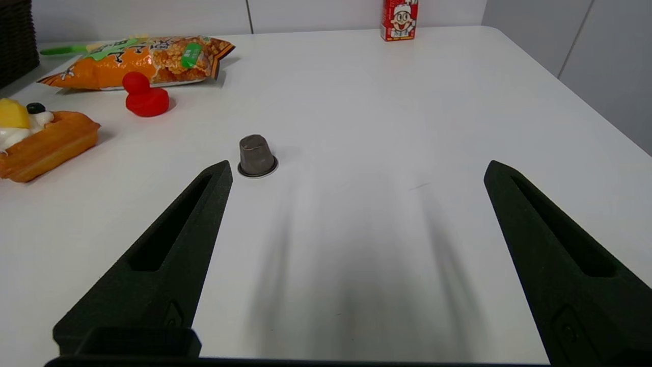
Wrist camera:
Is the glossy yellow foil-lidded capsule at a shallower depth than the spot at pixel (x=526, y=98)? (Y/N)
I can't spot any glossy yellow foil-lidded capsule.
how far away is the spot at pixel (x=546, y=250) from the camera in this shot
approximately 9.3 centimetres
